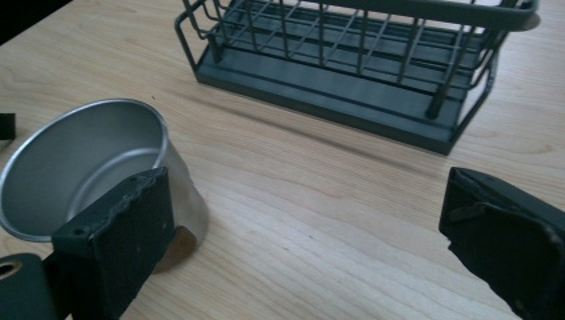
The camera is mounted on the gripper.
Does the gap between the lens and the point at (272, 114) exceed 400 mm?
No.
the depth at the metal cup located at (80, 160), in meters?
0.166 m.
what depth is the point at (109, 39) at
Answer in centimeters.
35.0 cm.
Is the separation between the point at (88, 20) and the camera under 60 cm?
Yes.
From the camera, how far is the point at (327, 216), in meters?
0.191 m.
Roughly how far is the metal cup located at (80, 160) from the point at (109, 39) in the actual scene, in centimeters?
25.4 cm.
